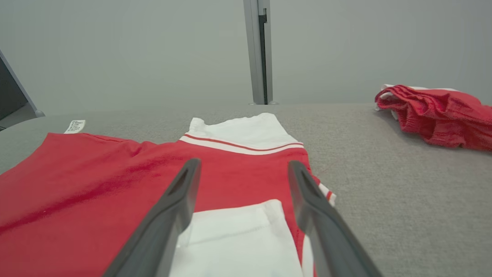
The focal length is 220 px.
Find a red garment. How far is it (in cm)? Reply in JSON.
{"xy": [445, 114], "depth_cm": 22.5}
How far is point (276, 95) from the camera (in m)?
0.707
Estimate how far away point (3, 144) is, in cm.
38.6
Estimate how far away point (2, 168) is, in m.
0.309
